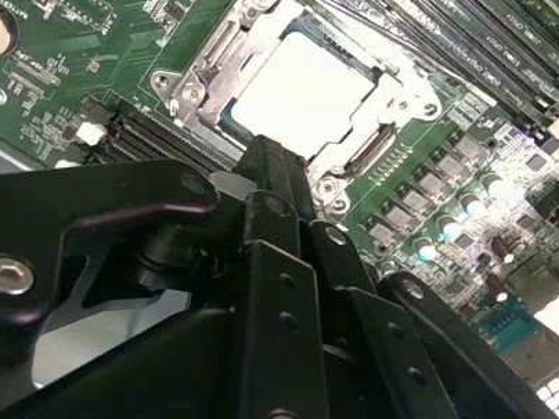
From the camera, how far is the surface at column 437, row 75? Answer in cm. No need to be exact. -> 22cm.
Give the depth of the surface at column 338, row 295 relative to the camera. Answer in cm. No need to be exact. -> 11cm.
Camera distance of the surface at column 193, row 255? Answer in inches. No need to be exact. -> 4in.
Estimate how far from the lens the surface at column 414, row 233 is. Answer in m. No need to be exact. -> 0.26m.
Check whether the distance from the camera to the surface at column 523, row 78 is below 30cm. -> Yes.
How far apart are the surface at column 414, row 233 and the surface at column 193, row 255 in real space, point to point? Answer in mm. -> 171mm.
